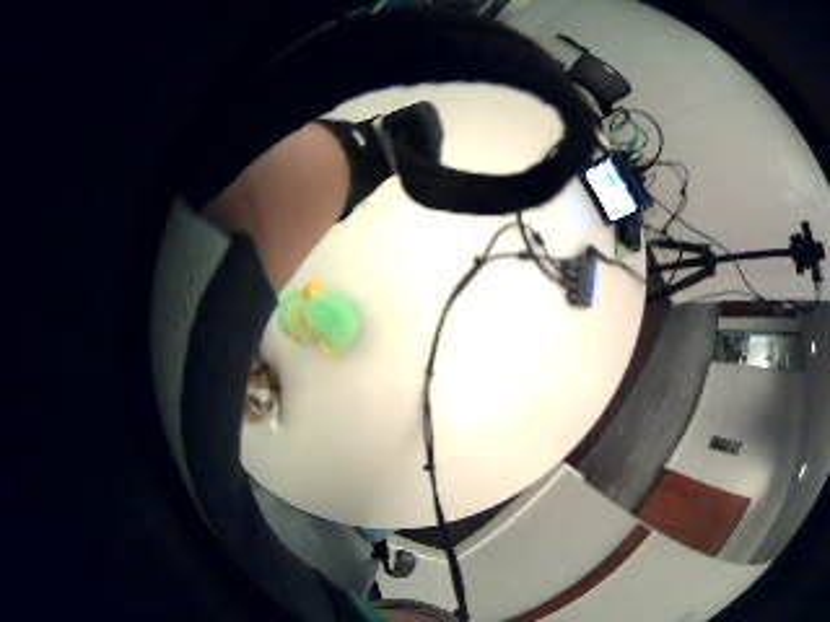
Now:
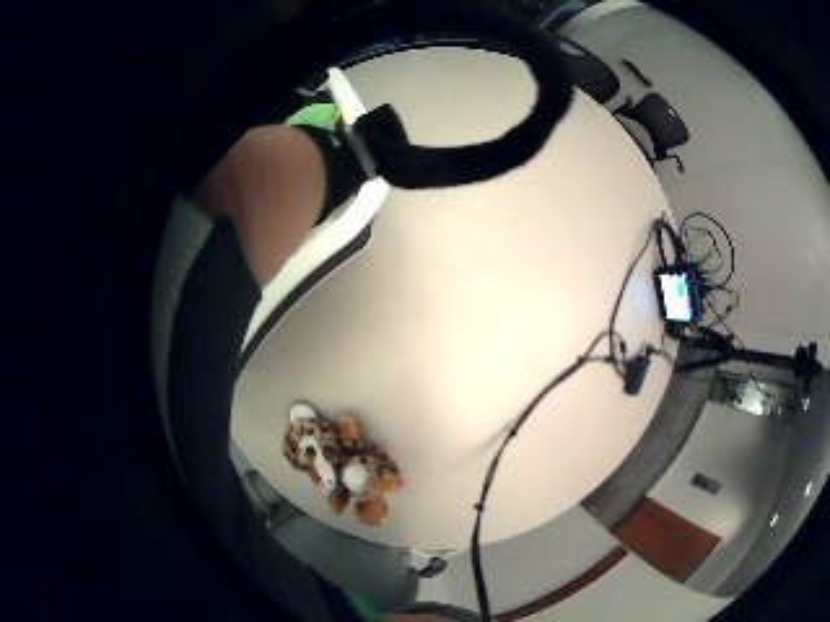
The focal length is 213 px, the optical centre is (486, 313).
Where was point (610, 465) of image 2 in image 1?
[588, 412]
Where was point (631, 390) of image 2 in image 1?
[580, 300]
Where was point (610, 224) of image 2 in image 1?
[501, 136]
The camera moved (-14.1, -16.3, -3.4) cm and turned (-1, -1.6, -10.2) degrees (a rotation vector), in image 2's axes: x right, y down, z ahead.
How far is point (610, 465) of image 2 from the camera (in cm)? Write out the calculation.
Match in image 1: (588, 412)
Lens distortion: too large to triangulate
Depth by eye: about 37.6 cm
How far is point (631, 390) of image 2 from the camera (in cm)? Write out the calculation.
Match in image 1: (580, 300)
Lens distortion: too large to triangulate
Depth by eye: about 35.0 cm
